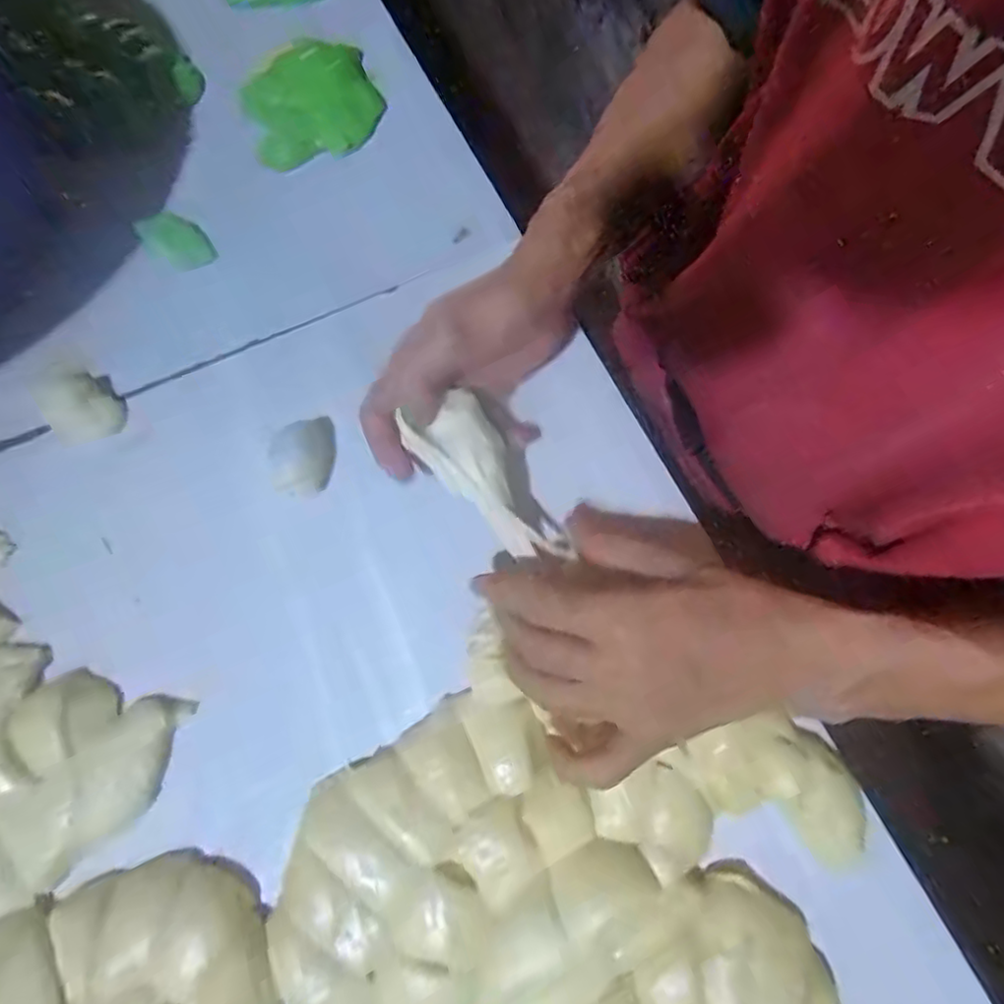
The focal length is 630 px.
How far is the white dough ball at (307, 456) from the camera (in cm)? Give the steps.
Edges: (304, 419), (303, 496)
True size ~ 4.6 cm
Apparent size = sqrt((304 - 303)**2 + (496 - 419)**2) = 77 px
Depth = focal length * true size / apparent size = 630 * 4.6 / 77 = 37.6 cm
